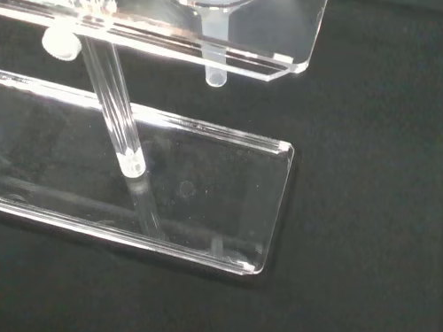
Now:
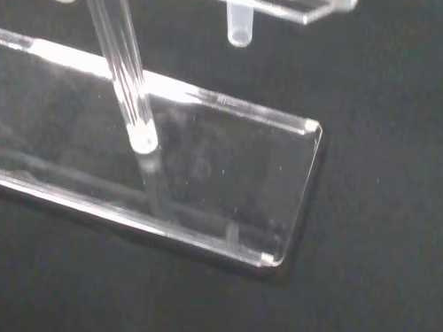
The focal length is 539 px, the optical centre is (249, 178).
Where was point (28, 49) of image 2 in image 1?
[22, 86]
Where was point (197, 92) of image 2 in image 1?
[179, 120]
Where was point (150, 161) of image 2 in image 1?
[139, 184]
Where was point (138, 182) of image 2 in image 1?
[129, 203]
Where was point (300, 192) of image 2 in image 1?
[276, 207]
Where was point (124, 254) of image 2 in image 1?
[119, 270]
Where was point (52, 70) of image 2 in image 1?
[45, 104]
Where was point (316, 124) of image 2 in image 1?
[288, 144]
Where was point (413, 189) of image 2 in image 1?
[377, 199]
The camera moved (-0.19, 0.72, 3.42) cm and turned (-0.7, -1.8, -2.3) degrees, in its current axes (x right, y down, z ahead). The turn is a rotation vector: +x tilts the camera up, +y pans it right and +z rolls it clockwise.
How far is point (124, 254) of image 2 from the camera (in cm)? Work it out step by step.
Match in image 1: (119, 270)
Lens distortion: small
Corrected for the turn = (119, 270) rotated by (0.7, 1.8, 2.3) degrees = (134, 258)
Parallax in x = 134 - 124 = 10 px
Pixels from centre = 134 - 249 = -115 px
Depth = (focal length * move right - pixels from centre * move ahead) / parallax = (539 * (-0.19) - (-115) * 3.42) / 10 = (-102.41 - (-393.3)) / 10 = 290.89 / 10 = 29.1 cm
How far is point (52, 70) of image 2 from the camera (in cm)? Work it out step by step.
Match in image 1: (45, 104)
Lens distortion: small
Corrected for the turn = (45, 104) rotated by (0.7, 1.8, 2.3) degrees = (67, 90)
Parallax in y = 90 - 70 = 20 px
Pixels from centre = 90 - 178 = -88 px
Depth = (focal length * move down - pixels from centre * move ahead) / parallax = (539 * 0.72 - (-88) * 3.42) / 20 = (388.08 - (-300.96)) / 20 = 689.04 / 20 = 34.5 cm
